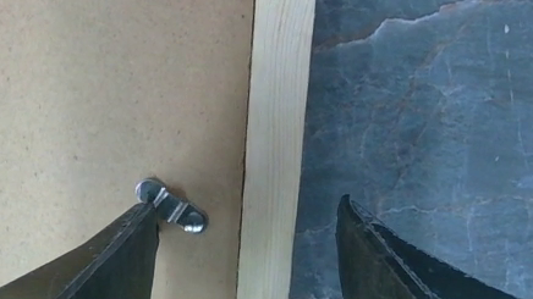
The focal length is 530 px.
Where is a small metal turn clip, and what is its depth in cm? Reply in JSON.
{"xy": [172, 205], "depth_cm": 16.2}
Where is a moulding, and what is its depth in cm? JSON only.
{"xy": [280, 42], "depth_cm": 14.8}
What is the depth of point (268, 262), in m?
0.162
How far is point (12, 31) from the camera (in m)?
0.154
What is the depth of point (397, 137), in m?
0.156
